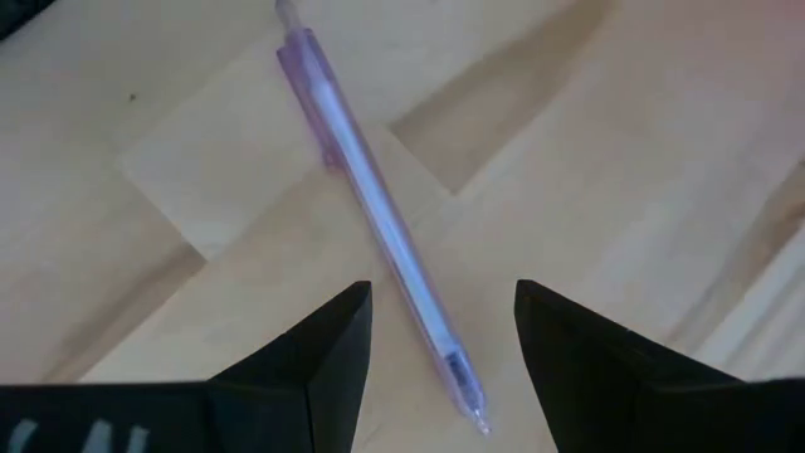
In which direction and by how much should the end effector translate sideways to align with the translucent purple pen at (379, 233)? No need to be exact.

2 cm left

